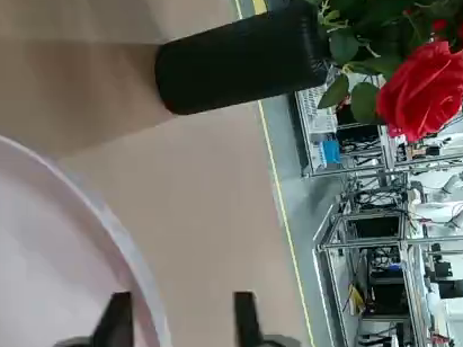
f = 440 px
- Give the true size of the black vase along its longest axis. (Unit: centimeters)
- Best guess, 20.1 cm.
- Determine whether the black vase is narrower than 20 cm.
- yep
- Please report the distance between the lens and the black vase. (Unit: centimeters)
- About 46.1 cm.
